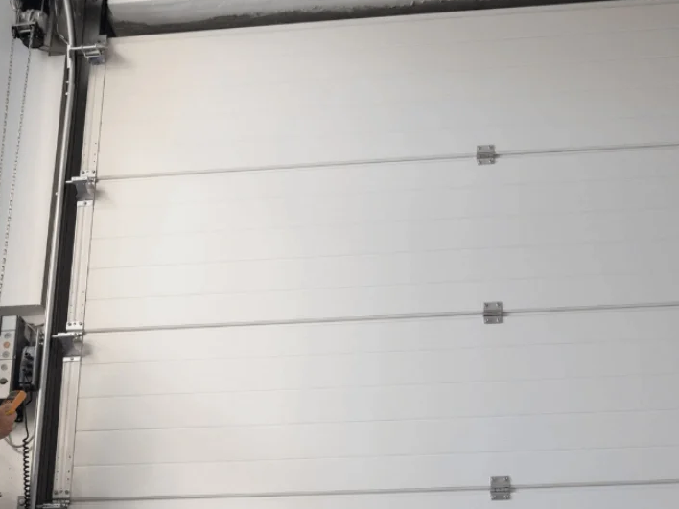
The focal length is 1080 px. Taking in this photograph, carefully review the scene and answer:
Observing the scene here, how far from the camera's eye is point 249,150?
211 inches

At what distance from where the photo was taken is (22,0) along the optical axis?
18.4 ft

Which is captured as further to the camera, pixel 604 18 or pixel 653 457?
pixel 604 18

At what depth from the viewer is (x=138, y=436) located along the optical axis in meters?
4.81

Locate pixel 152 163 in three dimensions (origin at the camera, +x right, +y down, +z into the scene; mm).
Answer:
(-929, -451, 5362)

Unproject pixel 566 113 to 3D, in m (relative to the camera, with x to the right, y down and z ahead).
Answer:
(1.09, -0.68, 5.35)

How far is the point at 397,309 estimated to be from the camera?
16.3 ft

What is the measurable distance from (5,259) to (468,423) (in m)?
2.32

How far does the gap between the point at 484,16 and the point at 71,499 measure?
3128 mm

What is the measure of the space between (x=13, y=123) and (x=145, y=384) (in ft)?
5.23

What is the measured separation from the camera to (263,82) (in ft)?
18.1

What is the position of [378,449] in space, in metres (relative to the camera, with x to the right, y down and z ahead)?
(0.17, 0.85, 4.71)

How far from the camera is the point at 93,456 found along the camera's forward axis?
478 cm

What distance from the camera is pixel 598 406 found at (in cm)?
475

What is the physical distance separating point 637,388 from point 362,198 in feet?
4.99

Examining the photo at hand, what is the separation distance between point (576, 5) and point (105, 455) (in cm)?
322

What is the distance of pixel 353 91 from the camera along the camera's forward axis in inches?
215

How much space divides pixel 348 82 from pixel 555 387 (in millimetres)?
1839

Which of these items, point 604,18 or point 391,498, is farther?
point 604,18

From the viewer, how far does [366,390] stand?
4816mm
